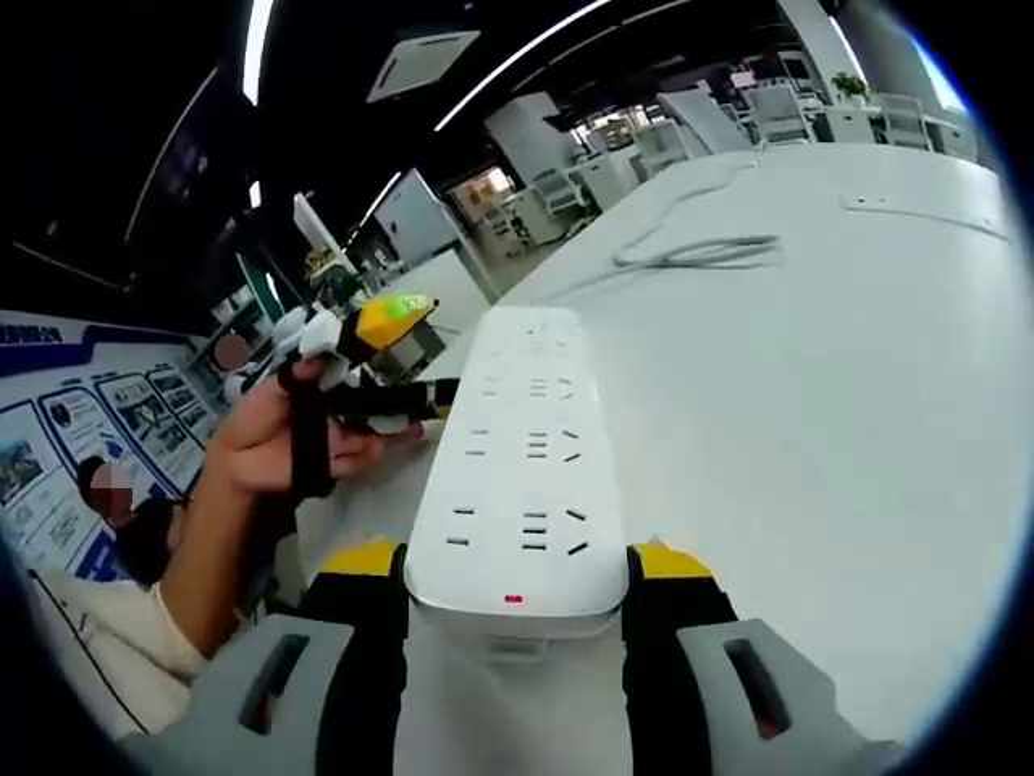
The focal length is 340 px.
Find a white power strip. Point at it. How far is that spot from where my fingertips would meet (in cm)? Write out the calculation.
Where the fingertips would meet: at (544, 532), depth: about 12.8 cm
White power strip: at (525, 453), depth: about 13.3 cm
Forward = object depth - fingertip depth = 13.3 - 12.8 = 0.5 cm
Right of the fingertips: about -0.7 cm
Down from the fingertips: about -3.2 cm
Total distance = sqrt(forward^2 + right^2 + down^2) = sqrt(0.5^2 + (-0.7)^2 + (-3.2)^2) = 3.3 cm
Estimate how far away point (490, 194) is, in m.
5.252
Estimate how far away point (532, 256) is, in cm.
408.3
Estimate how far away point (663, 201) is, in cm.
48.2
